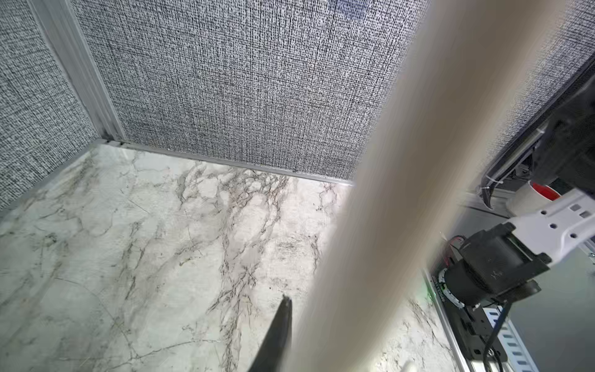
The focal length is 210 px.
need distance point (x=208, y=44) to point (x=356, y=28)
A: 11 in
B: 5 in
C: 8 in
A
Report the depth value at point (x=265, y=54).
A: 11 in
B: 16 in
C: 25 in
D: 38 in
B
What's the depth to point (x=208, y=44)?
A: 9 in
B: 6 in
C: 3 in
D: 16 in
D
